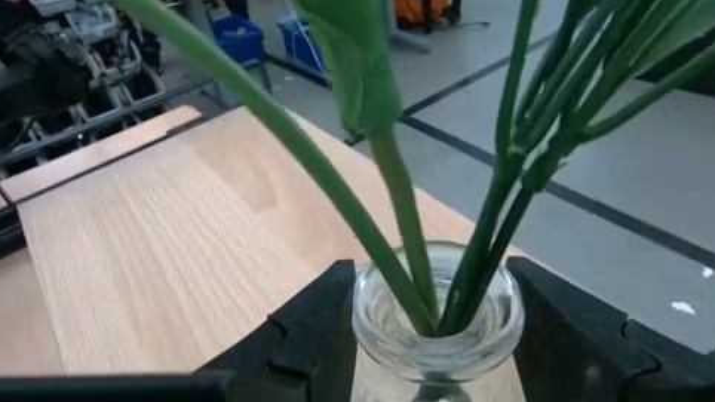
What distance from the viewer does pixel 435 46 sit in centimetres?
230.5

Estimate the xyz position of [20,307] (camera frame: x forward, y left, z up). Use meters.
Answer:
(0.313, 0.212, -0.067)

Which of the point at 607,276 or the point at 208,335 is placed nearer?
the point at 208,335

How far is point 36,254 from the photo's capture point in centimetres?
33.7

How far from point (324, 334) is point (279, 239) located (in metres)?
0.253

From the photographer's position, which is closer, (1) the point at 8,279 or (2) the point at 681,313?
(1) the point at 8,279

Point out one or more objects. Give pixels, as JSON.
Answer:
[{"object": "small clear glass vase", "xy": [438, 327]}]

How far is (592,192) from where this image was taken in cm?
140.9

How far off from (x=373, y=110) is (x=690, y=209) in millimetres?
1577

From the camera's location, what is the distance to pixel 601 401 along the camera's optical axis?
6.2 cm

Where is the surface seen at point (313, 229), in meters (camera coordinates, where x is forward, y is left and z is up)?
(0.322, 0.028, -0.019)

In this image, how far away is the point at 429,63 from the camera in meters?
2.224

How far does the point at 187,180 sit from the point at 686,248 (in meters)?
1.342

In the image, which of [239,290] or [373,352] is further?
[239,290]

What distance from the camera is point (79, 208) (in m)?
0.360

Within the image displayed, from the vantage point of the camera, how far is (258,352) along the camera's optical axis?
66 millimetres

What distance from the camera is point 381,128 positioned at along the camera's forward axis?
7.3 cm

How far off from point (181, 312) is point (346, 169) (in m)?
0.144
